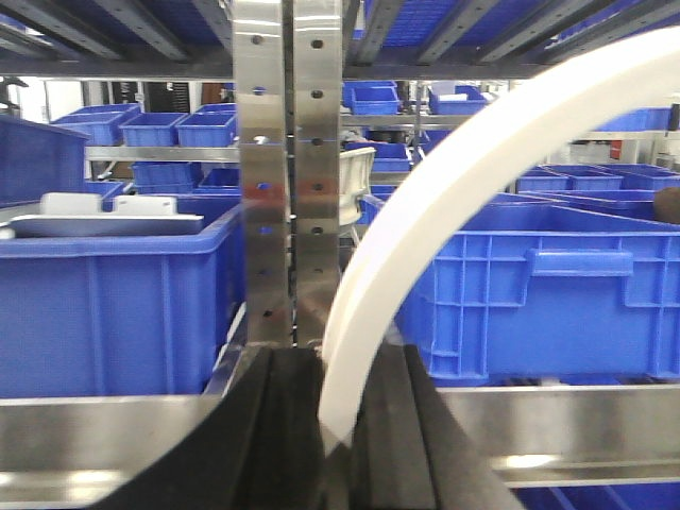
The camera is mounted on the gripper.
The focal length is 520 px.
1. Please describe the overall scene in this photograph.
A dark gripper at the bottom of the view holds a pale, curved object in front of a metal rack. Blue plastic bins rest on the rack to the left and right of perforated metal uprights. Further shelves of blue bins are visible in the background.
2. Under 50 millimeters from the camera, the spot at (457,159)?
No
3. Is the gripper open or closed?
The gripper appears to be closed, with its dark fingers on either side of the end of a pale, curved object.
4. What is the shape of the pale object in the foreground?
A long, smooth, curved arc
